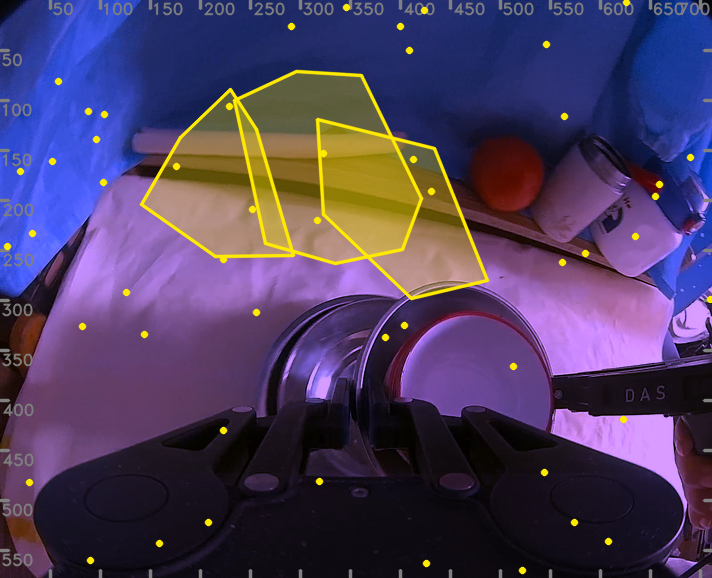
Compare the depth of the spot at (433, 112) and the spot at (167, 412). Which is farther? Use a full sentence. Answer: Between the spot at (167, 412) and the spot at (433, 112), the one that lies farther from the camera is the spot at (433, 112).
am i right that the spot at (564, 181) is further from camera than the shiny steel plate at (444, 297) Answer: yep
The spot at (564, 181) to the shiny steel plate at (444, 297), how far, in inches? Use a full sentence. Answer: A string stretched from the spot at (564, 181) to the shiny steel plate at (444, 297) would measure 8.1in.
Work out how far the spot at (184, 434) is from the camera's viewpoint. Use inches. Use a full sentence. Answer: In this image, the depth of the spot at (184, 434) is roughly 3.0in.
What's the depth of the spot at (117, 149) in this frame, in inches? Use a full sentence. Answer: Looking through the camera, the spot at (117, 149) is about 8.0in away.
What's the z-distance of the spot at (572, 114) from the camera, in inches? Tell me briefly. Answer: The camera is separated from the spot at (572, 114) by 8.7in.
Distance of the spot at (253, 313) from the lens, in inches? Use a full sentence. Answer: The z-distance from the camera to the spot at (253, 313) is 10.1in.
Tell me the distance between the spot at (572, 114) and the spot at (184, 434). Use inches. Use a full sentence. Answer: The estimated distance from the spot at (184, 434) to the spot at (572, 114) is 13.8in.
